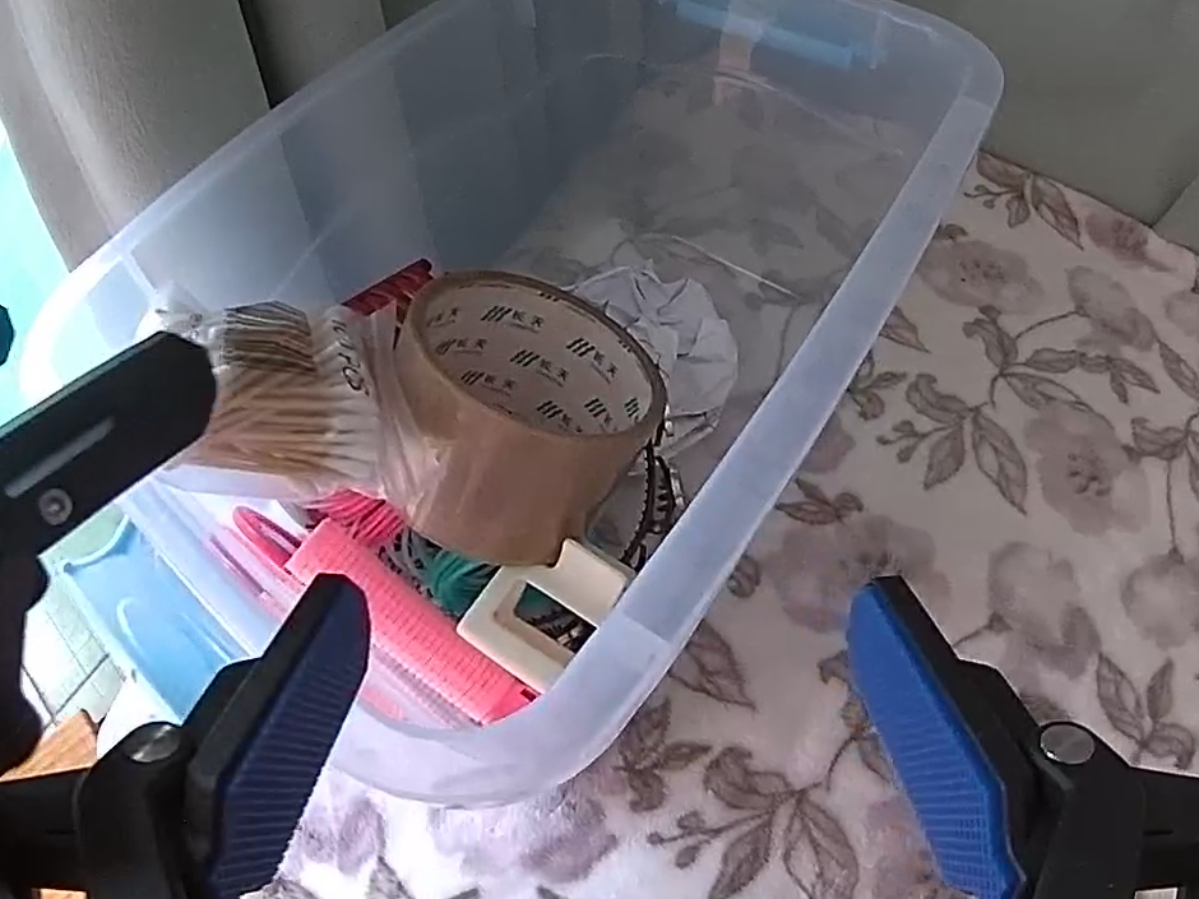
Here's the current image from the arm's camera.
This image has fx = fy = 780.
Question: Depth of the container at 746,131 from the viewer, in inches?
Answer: 13.6 in

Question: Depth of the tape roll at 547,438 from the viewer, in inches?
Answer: 8.9 in

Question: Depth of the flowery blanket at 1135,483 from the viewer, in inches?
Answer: 12.2 in

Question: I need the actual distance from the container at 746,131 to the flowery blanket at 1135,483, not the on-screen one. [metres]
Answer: 0.253 m

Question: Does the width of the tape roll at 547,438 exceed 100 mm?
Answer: No

